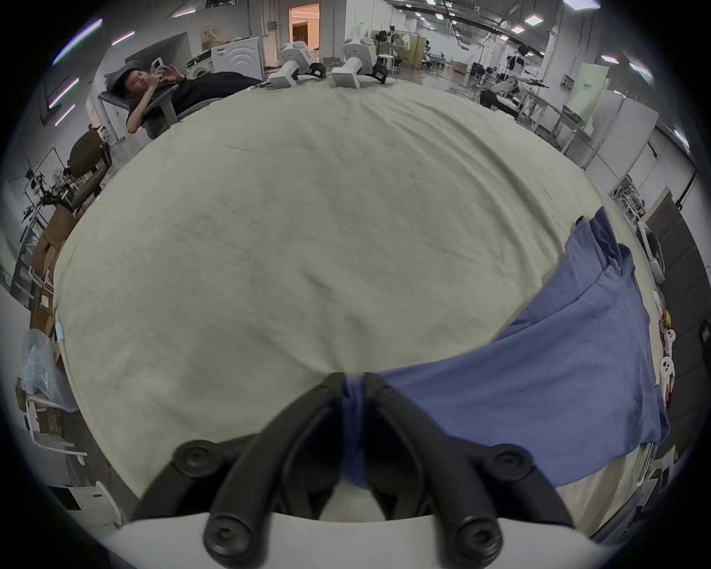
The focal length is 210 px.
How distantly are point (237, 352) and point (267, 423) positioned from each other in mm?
45

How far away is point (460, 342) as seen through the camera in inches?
4.67

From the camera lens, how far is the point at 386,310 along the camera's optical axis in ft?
0.415

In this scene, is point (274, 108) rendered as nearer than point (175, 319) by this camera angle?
No

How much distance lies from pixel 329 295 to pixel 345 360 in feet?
0.134

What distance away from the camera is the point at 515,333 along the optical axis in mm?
123

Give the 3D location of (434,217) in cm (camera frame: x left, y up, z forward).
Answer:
(-6.8, 5.8, 16.6)

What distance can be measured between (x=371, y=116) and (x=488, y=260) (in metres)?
0.301

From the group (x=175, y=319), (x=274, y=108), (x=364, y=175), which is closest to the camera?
(x=175, y=319)

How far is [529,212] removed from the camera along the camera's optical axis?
0.191 metres

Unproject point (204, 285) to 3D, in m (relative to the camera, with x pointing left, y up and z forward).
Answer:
(0.109, 0.000, 0.127)

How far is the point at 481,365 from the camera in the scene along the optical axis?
114mm

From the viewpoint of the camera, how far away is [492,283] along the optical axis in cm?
14.0

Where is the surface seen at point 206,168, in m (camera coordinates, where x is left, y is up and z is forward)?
(0.192, 0.151, 0.199)

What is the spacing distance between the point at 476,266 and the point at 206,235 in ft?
0.733

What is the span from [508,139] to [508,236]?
39.4 cm

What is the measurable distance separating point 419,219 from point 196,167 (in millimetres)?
292

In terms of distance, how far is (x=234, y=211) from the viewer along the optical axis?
16.1cm

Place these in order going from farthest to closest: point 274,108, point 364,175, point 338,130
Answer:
1. point 274,108
2. point 338,130
3. point 364,175

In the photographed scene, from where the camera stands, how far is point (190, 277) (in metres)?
0.129

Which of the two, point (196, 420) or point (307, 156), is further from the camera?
point (307, 156)

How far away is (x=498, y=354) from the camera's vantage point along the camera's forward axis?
0.381 ft

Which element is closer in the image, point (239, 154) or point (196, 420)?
point (196, 420)
